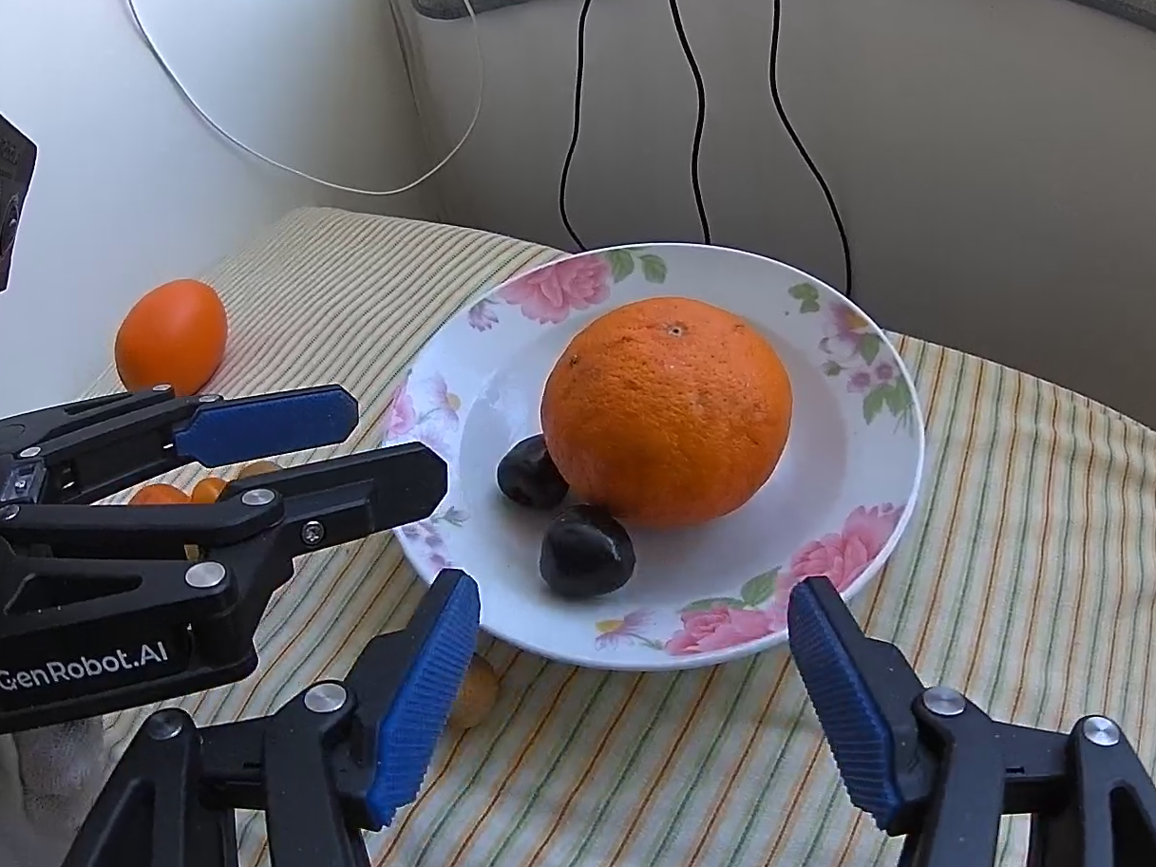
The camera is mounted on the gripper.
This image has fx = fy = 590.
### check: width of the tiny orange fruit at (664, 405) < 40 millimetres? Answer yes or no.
no

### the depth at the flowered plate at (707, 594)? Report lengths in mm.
It's 155 millimetres away.

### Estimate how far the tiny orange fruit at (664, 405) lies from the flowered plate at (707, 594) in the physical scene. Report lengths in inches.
The distance is about 2.1 inches.

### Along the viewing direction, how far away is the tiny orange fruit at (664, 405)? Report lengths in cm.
Roughly 14.4 centimetres.

